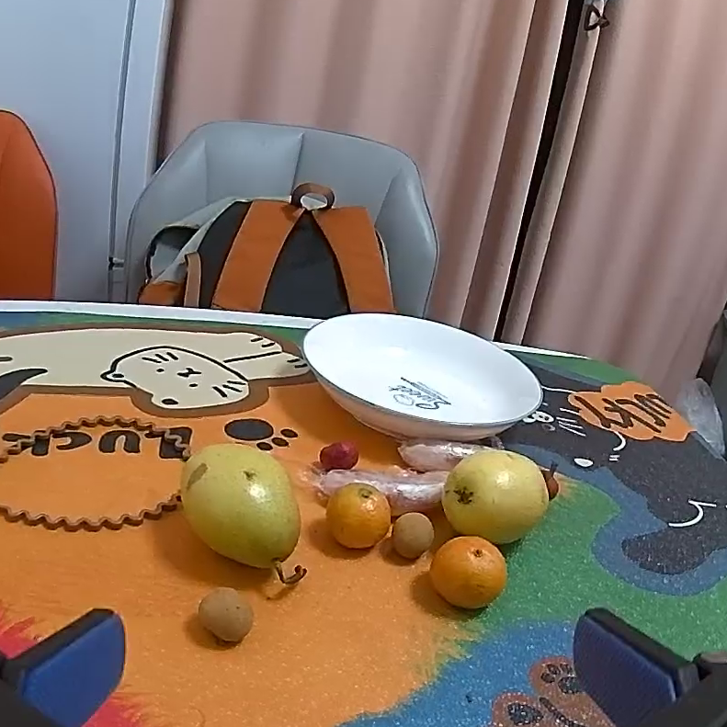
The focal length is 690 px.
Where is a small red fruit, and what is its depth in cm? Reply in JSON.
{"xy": [341, 455], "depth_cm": 47.1}
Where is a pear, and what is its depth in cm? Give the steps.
Position in the image: (239, 505)
Endpoints: (240, 445), (240, 562)
Span in the image = 562 − 445 = 117 px
Physical span ≈ 6.5 cm
Distance = focal length × physical span ÷ span in the image = 690 × 6.5 ÷ 117 = 38.3 cm
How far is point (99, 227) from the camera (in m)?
1.17
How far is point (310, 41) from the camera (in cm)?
146.1
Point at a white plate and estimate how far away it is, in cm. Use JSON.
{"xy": [407, 376], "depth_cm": 62.4}
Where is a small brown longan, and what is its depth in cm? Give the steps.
Position in the image: (223, 612)
Endpoints: (206, 595), (245, 634)
Span in the image = √((245 − 206)² + (634 − 595)²) = 55 px
Physical span ≈ 2.8 cm
Distance = focal length × physical span ÷ span in the image = 690 × 2.8 ÷ 55 = 35.1 cm
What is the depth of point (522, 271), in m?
1.85
